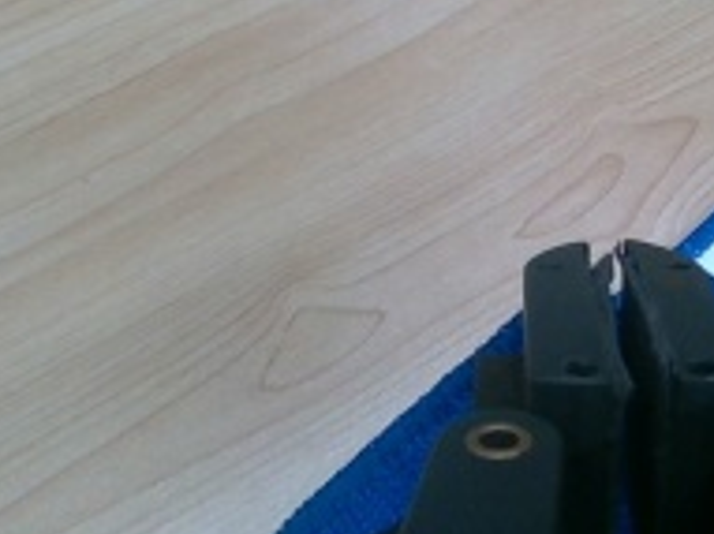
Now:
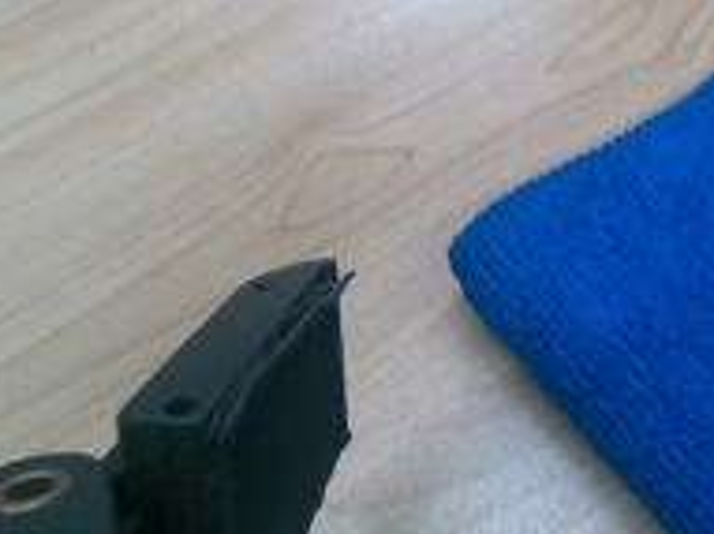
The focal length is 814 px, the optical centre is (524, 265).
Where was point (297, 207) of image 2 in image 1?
[275, 365]
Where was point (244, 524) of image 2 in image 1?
on the gripper
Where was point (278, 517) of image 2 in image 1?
on the gripper
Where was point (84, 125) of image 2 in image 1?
[77, 262]
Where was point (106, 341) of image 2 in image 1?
[93, 493]
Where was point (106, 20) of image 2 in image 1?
[101, 147]
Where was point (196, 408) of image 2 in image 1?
on the gripper
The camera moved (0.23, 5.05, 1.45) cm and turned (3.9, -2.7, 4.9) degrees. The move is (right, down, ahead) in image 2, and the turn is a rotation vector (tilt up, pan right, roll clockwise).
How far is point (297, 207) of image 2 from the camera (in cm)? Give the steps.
In image 1: (275, 365)
Lens distortion: small
Without the rotation = (275, 365) rotated by (-3.9, 2.7, -4.9) degrees = (325, 439)
Disparity in y = 439 - 207 = 232 px
Pixels from centre = 439 - 265 = 174 px
Depth = (focal length * move down - pixels from centre * move ahead) / disparity = (814 * 5.05 - 174 * 1.45) / 232 = (4110.7 - 252.3) / 232 = 3858.4 / 232 = 16.6 cm
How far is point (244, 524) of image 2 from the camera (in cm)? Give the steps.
In image 1: it moves with the camera, so can't triangulate
Depth by eye: about 7.0 cm
